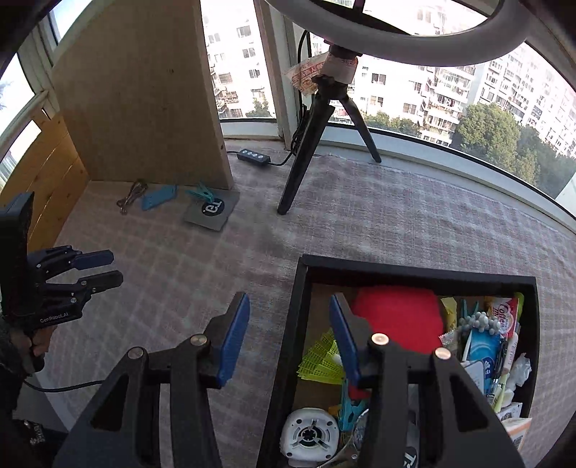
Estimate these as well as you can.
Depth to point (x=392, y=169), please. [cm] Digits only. 32.8
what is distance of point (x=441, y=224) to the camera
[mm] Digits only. 270
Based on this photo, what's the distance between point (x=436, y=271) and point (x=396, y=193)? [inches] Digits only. 6.0
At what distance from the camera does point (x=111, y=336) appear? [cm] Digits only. 24.0
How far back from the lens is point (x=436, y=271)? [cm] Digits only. 19.3
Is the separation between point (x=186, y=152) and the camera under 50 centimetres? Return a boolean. true
